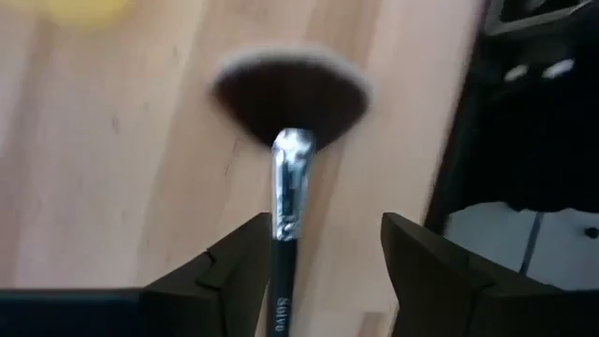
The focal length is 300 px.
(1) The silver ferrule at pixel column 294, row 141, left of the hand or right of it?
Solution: left
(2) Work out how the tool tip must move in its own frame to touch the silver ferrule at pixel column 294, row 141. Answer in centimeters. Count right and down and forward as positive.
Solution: -1.4, -2.3, 3.0
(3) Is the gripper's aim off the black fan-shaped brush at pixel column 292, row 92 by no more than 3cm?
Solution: no
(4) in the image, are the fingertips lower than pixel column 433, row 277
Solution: no
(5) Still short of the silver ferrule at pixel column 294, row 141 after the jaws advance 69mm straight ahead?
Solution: no
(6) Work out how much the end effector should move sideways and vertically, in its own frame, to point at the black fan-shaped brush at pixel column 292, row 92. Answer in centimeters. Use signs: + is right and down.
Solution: -1.4, -4.3
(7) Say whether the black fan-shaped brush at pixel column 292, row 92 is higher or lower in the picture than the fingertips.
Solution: higher
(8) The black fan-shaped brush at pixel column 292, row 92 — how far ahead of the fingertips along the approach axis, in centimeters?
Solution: 4.0
